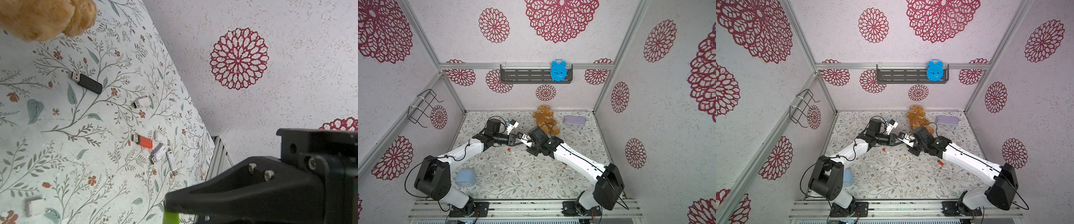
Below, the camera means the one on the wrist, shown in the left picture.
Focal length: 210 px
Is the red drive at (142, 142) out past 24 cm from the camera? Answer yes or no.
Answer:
yes
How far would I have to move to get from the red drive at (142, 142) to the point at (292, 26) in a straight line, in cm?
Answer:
52 cm
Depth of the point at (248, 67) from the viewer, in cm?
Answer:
68 cm
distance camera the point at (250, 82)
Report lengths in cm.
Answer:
70 cm
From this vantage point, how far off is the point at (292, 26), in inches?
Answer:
24 in
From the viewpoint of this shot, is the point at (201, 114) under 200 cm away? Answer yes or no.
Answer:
yes
